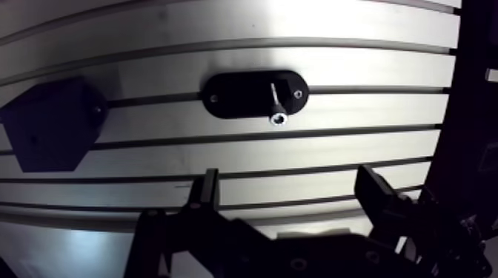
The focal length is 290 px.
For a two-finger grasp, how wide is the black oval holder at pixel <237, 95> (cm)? Close to 4.4 centimetres.
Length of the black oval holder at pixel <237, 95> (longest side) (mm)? That's around 105 millimetres.
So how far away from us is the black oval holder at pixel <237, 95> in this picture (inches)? Approximately 10.5 inches.
